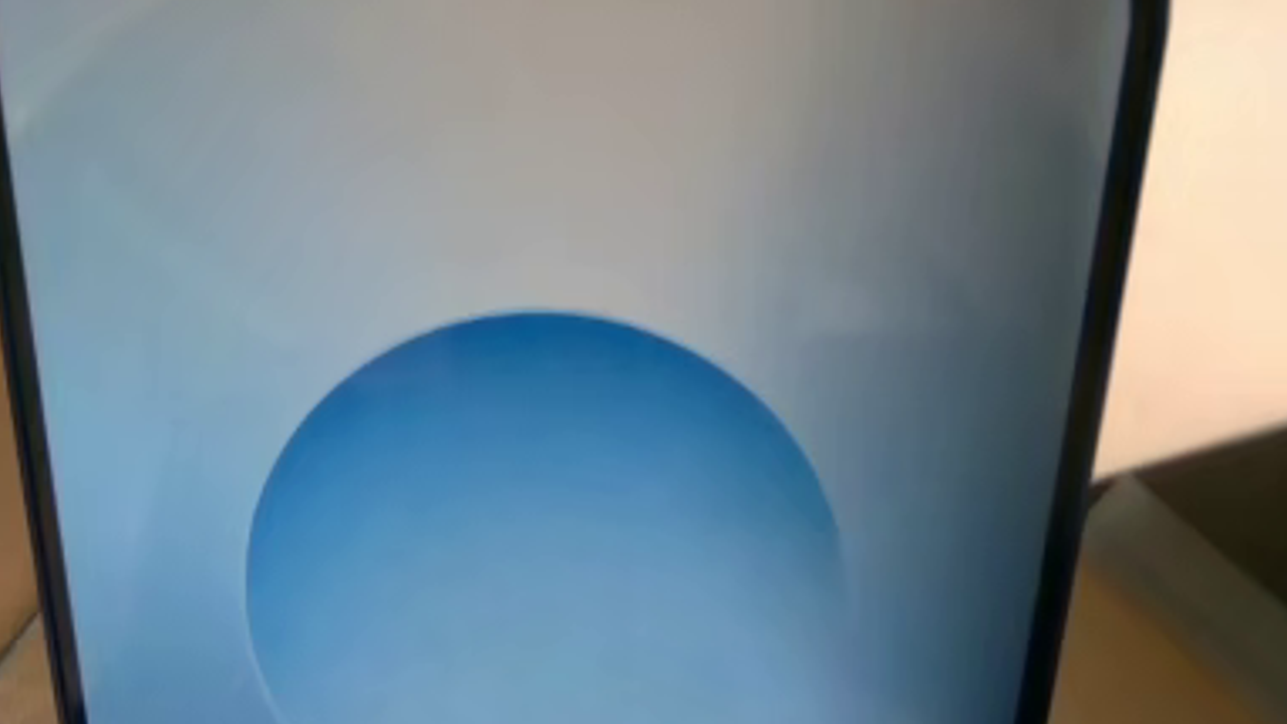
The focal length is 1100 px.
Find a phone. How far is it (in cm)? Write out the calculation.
Pixel: (560, 210)
Opposite edges: (28, 491), (1083, 491)
Apparent size = 1083 − 28 = 1055 px
Real size ≈ 7.4 cm
Distance = focal length × real size ÷ apparent size = 1100 × 7.4 ÷ 1055 = 7.7 cm
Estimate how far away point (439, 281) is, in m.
0.07
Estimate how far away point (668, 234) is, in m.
0.07
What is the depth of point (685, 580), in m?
0.08
